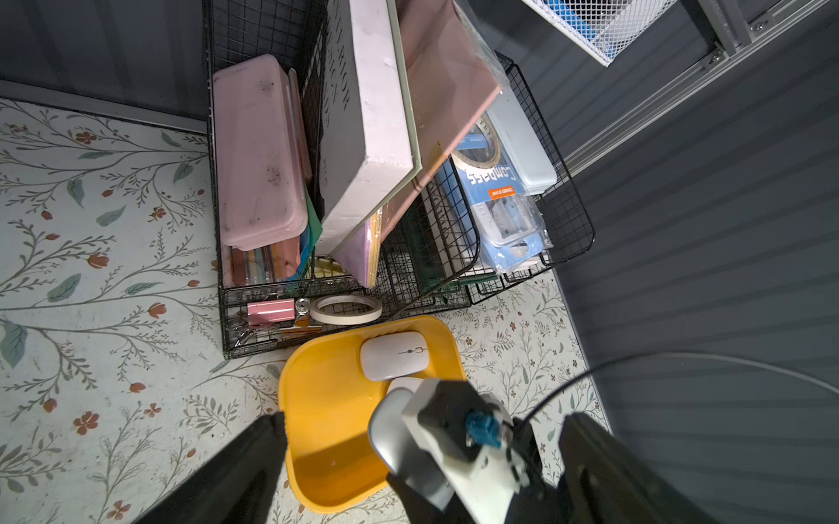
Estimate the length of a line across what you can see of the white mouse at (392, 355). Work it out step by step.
Real size ≈ 9.9 cm
Edge pixels: (361, 362), (427, 349)
Size in the image = √((427 − 361)² + (362 − 349)²) = 67 px
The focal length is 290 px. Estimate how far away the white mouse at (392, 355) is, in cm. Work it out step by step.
Distance from the camera = focal length × real size ÷ size in the image = 290 × 9.9 ÷ 67 = 42.9 cm
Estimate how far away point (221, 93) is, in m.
0.326
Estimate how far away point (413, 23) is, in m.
0.268
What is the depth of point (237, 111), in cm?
31.9
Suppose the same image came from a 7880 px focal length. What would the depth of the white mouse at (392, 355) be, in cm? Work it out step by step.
Distance from the camera = focal length × real size ÷ size in the image = 7880 × 9.9 ÷ 67 = 1164.4 cm
